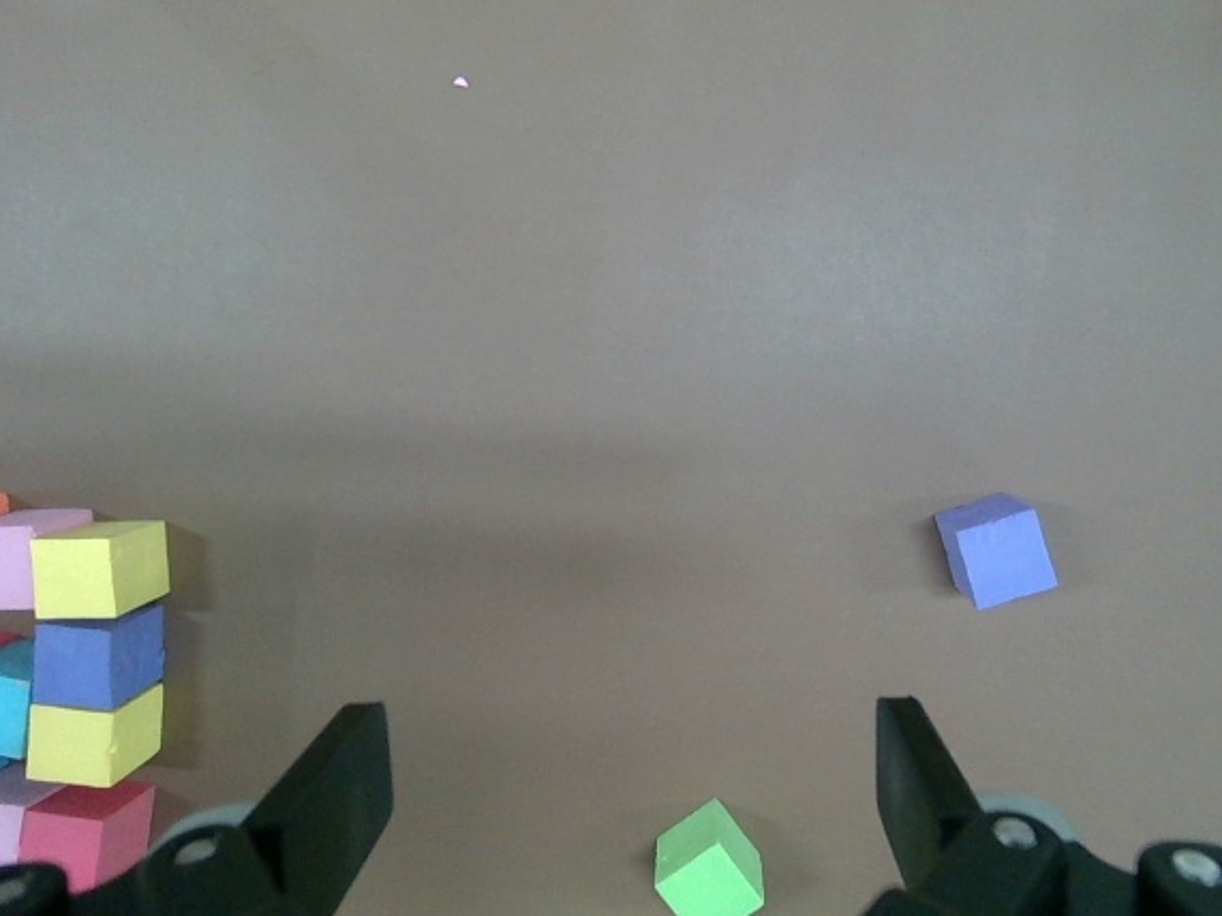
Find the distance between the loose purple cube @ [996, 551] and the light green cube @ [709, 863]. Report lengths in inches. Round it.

Close to 12 inches.

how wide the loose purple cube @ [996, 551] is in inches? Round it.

That'd be about 3 inches.

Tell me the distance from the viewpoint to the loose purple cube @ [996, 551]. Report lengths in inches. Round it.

Around 23 inches.

